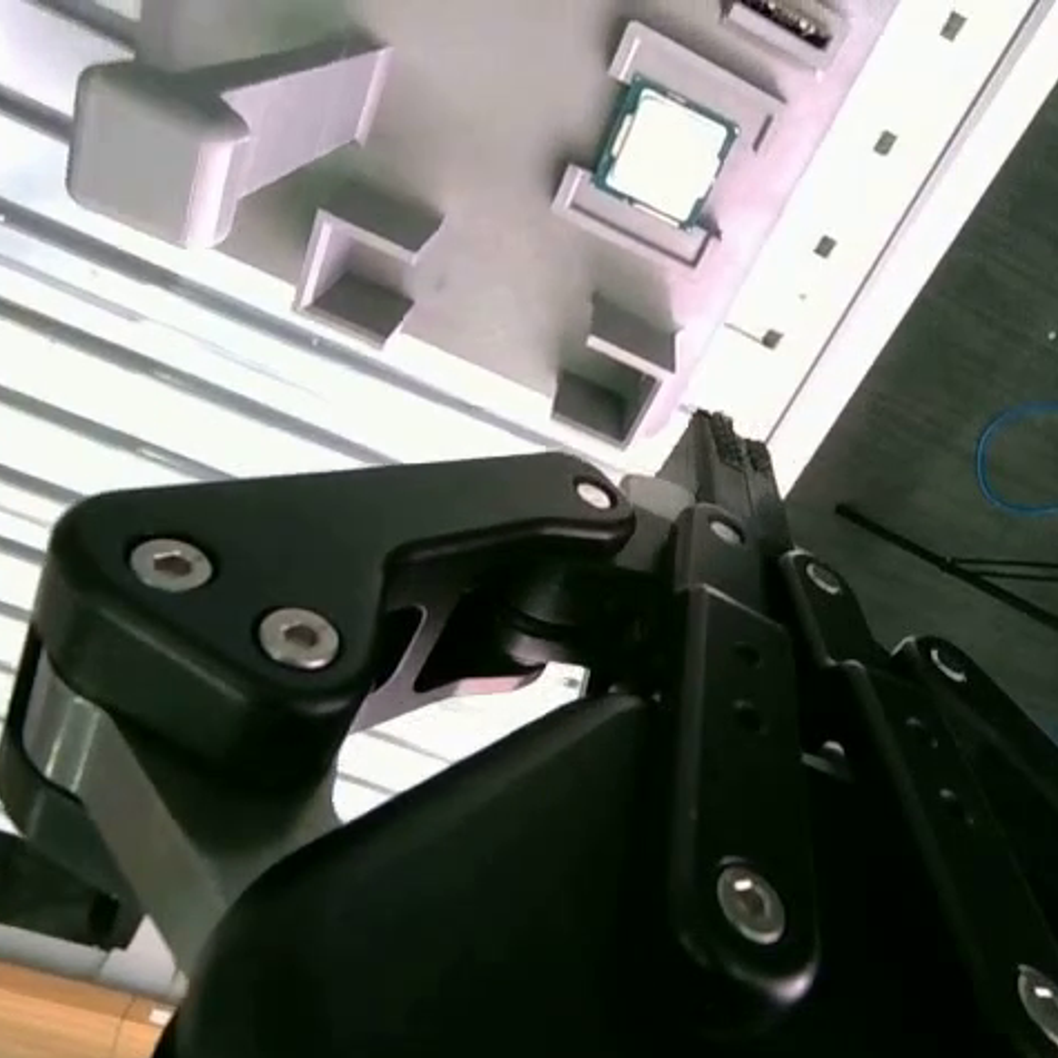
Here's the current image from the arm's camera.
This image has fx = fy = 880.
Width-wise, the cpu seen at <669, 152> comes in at four centimetres.
